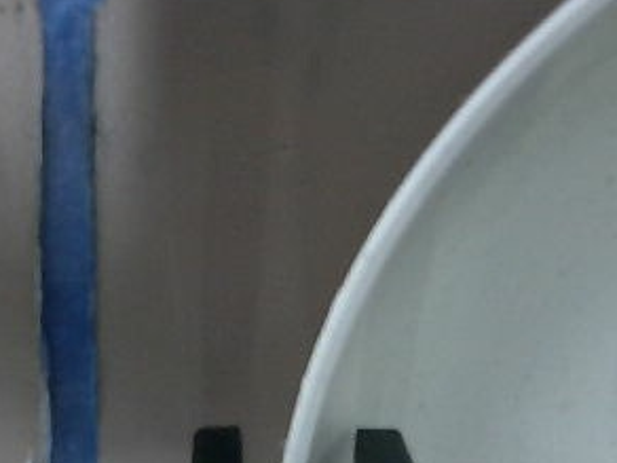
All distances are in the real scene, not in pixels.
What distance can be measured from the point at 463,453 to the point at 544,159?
0.051 m

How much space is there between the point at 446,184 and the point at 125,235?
5.0 centimetres

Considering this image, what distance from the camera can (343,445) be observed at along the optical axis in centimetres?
15.5

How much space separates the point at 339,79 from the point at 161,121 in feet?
0.090

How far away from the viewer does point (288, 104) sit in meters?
0.150

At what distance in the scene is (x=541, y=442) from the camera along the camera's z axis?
169mm

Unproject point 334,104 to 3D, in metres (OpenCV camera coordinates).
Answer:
(0.004, -0.019, 0.151)

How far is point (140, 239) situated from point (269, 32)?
3.8 centimetres

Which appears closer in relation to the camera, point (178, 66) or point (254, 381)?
point (178, 66)

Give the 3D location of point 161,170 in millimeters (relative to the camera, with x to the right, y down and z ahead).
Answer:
(-22, -9, 150)

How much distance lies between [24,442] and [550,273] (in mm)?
90

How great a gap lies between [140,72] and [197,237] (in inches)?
1.08

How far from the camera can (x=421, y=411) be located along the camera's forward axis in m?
0.162

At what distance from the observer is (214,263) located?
0.515ft

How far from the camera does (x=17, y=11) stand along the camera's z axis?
139 mm

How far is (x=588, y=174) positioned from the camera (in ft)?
0.501

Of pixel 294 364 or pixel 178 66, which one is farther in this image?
pixel 294 364

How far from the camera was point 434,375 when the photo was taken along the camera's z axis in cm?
16.0

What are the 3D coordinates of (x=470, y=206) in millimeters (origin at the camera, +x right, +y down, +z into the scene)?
(24, -4, 151)

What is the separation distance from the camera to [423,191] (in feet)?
0.500
